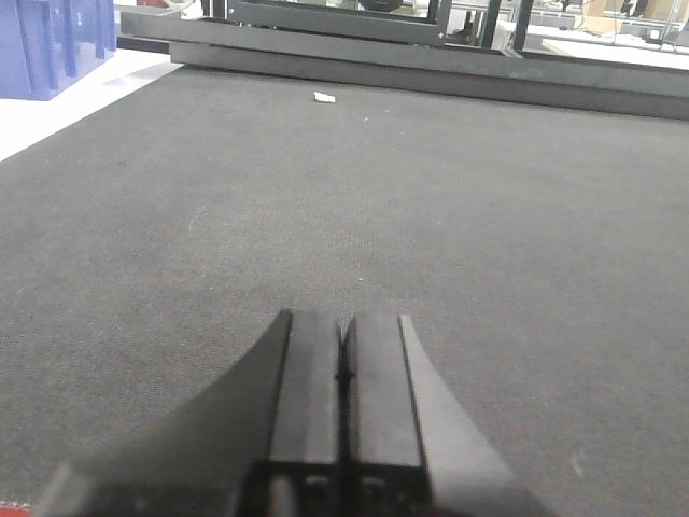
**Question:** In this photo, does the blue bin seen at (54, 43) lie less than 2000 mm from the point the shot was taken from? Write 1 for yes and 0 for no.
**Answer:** 1

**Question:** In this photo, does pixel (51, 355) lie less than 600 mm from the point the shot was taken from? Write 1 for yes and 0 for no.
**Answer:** 1

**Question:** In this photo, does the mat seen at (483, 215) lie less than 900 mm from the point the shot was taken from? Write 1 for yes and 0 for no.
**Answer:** 1

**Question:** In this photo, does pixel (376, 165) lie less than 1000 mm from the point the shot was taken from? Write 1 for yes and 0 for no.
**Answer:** 1

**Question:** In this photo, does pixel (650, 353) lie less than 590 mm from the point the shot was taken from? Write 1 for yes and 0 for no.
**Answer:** 1

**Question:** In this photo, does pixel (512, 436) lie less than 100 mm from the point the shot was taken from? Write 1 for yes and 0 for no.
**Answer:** 0

